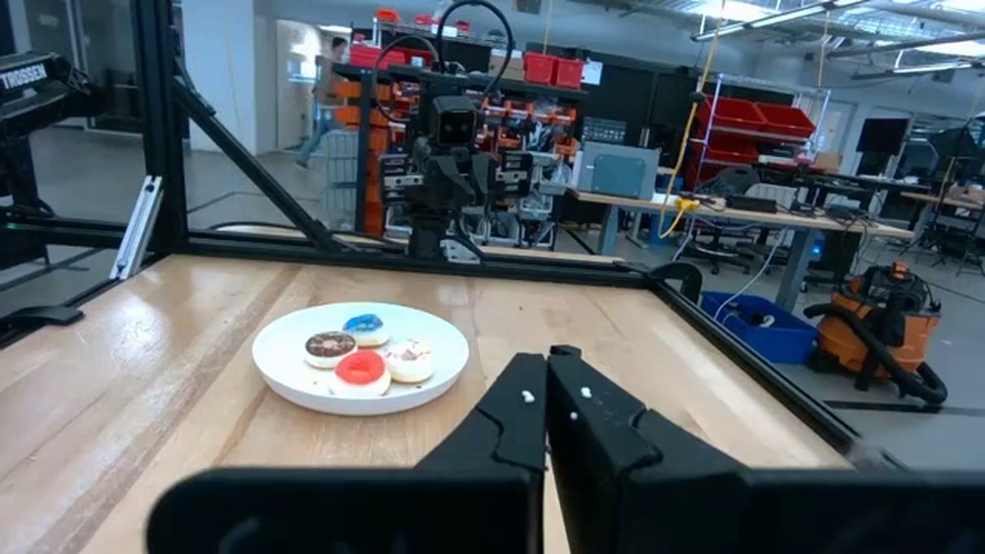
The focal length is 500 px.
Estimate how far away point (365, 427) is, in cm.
38.8
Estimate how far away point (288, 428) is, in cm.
37.4
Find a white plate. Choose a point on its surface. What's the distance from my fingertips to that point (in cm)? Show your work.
Where the fingertips would meet: pixel (544, 362), depth ≈ 10.9 cm
White plate: pixel (299, 382), depth ≈ 41.4 cm
Forward = object depth - fingertip depth = 41.4 - 10.9 = 30.5 cm
Right of the fingertips ≈ -17.5 cm
Down from the fingertips ≈ 6.9 cm
Distance = √(forward² + right² + down²) = √(30.5² + (-17.5)² + 6.9²) = 35.8 cm
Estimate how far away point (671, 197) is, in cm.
255.4
